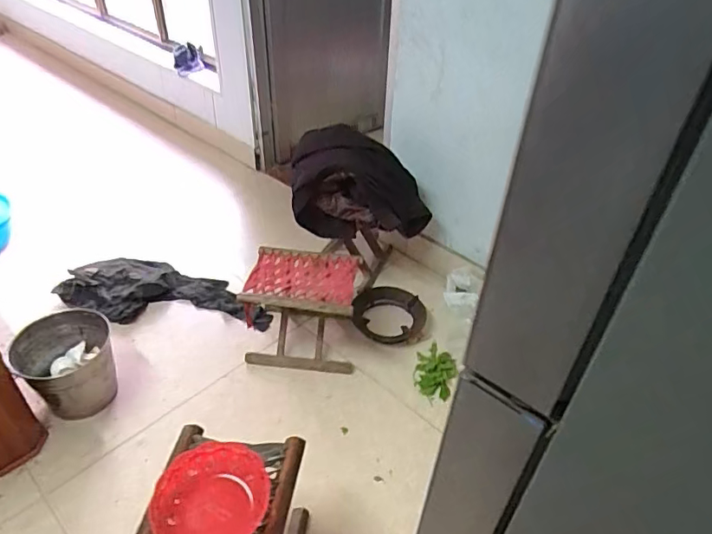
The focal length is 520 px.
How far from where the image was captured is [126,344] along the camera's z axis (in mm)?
1677

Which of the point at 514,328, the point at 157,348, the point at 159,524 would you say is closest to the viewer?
the point at 514,328

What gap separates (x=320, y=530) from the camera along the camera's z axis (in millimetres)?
1234

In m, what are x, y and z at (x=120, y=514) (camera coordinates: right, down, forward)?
(-0.567, 0.596, 1.251)

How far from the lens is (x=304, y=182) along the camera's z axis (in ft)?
5.521

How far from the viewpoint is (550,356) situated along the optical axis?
438mm

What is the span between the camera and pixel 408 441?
1430mm

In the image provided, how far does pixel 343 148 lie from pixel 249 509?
1055 mm

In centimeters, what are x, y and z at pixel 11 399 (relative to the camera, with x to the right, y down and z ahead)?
(-86.0, 33.0, 129.6)

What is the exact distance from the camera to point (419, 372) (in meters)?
1.648

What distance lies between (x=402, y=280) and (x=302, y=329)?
59.4cm

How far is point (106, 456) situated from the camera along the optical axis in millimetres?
1385

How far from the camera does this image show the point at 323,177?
1.628 metres

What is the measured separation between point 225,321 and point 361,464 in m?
0.710

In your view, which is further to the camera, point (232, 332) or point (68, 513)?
point (232, 332)

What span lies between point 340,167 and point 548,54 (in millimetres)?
1353

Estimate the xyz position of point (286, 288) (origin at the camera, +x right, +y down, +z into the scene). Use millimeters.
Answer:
(-208, 63, 1549)

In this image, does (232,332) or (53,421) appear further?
(232,332)

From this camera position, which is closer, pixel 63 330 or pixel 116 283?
pixel 63 330

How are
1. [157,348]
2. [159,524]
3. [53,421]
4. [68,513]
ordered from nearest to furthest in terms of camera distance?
[159,524] → [68,513] → [53,421] → [157,348]

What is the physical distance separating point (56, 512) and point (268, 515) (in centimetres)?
69.7

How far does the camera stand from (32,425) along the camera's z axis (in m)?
1.385

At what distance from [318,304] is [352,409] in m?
0.335
